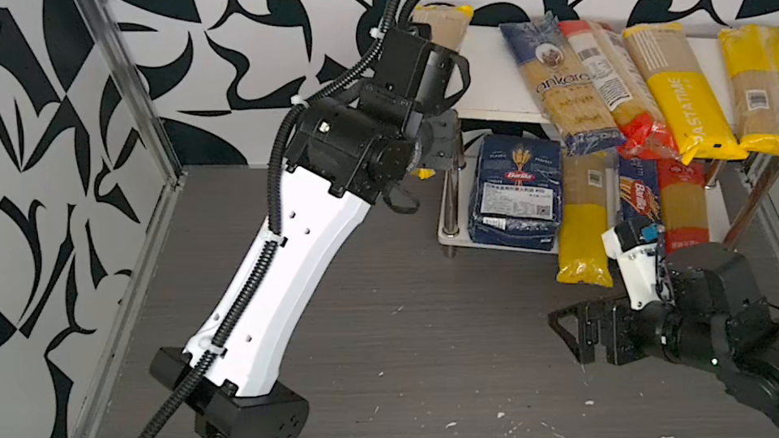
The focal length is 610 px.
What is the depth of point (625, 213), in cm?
103.7
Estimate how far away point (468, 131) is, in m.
1.21
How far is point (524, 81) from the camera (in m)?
0.87
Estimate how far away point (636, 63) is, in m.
0.87
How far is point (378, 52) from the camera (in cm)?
53.0
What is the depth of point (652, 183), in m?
1.08
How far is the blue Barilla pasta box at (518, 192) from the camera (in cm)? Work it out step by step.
Opposite edges: (471, 188), (564, 196)
Physical span ≈ 15.3 cm
Apparent span = √((564 − 471)² + (196 − 188)²) = 93 px
Depth = focal length × physical span ÷ apparent span = 610 × 15.3 ÷ 93 = 100.4 cm
